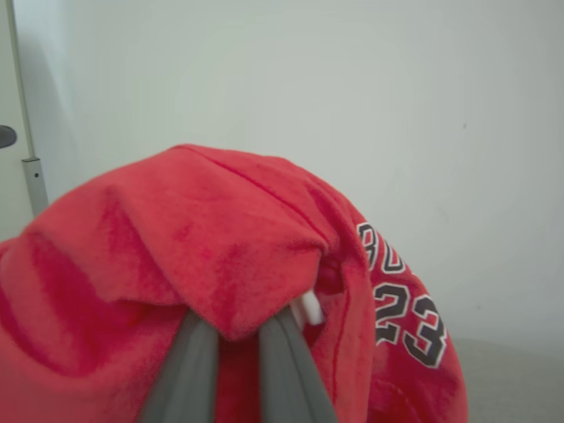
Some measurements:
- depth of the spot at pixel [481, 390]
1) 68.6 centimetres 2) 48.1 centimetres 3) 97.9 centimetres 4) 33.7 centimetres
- 4
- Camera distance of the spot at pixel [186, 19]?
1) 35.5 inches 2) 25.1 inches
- 2
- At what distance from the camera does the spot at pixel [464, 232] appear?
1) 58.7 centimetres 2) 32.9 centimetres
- 1
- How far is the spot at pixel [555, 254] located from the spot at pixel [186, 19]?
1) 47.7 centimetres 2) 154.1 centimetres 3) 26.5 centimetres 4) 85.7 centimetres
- 4
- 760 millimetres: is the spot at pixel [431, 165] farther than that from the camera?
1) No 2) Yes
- 1
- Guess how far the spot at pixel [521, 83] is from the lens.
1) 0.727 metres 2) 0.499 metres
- 2
